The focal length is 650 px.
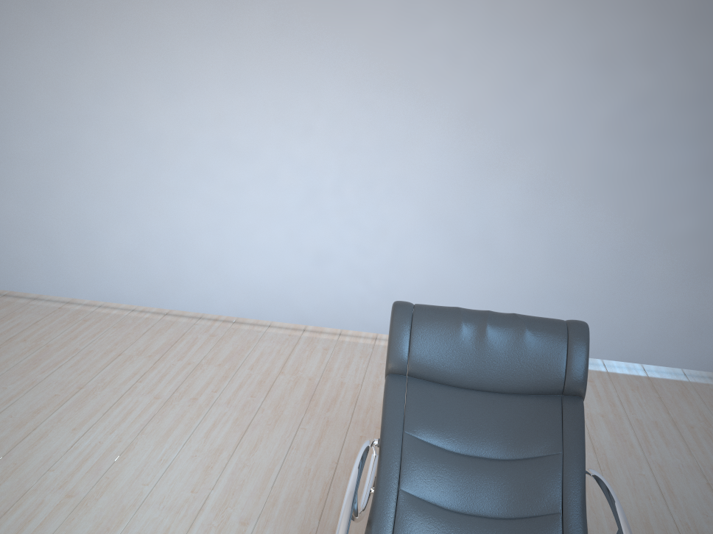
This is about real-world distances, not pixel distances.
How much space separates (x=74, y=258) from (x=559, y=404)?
3.58m

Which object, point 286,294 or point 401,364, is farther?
point 286,294

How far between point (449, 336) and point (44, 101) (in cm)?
331

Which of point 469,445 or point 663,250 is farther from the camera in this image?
point 663,250

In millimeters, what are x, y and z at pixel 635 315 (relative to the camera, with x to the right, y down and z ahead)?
(1757, 309, 4106)

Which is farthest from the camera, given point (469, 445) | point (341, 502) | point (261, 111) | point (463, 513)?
point (261, 111)

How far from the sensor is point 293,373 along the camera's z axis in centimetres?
391

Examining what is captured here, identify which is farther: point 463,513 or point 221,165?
point 221,165

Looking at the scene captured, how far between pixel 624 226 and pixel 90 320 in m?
3.52

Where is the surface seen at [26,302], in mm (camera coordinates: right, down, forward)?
(-2357, 255, 4689)

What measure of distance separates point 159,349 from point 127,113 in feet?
5.03

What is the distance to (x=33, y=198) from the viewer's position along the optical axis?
14.8 ft

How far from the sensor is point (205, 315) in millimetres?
4585

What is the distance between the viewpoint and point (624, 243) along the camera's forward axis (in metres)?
3.98

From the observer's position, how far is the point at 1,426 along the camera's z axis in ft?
10.6

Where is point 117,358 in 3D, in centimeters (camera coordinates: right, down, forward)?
(-145, 55, 396)

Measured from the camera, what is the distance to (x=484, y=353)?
2387mm

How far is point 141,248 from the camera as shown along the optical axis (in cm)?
450

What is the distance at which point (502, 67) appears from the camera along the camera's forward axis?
3.78 metres

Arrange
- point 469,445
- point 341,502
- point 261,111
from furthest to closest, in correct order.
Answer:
1. point 261,111
2. point 341,502
3. point 469,445

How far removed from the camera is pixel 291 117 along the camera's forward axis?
13.3 feet

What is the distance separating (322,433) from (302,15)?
7.89 ft

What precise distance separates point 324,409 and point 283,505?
80 cm
